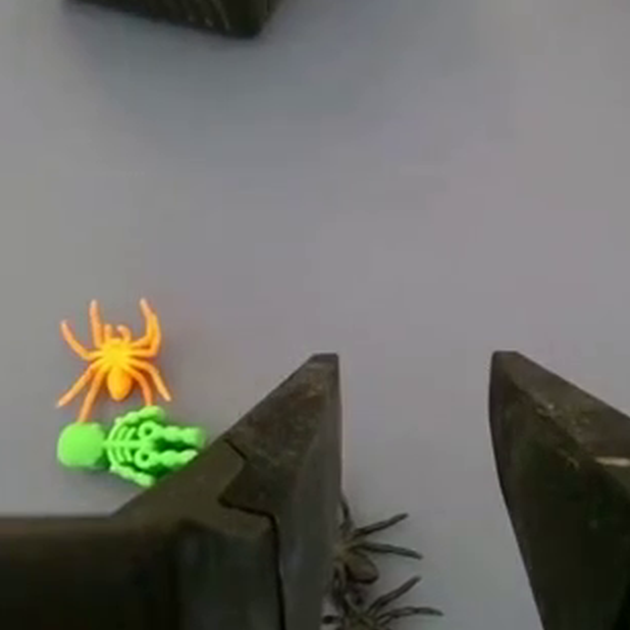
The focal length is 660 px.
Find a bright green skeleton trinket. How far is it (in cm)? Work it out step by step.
Location: (145, 447)
Edges: (122, 477), (139, 409)
Apparent size = √((139 - 122)² + (477 - 409)²) = 70 px
True size ≈ 1.6 cm
Depth = focal length × true size / apparent size = 660 × 1.6 / 70 = 15.1 cm
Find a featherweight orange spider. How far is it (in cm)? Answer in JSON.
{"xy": [119, 357], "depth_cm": 17.4}
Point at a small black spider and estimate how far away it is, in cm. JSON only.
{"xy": [355, 547], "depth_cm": 15.6}
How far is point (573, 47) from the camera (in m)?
0.22
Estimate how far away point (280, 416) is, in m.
0.08
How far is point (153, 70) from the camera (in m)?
0.23
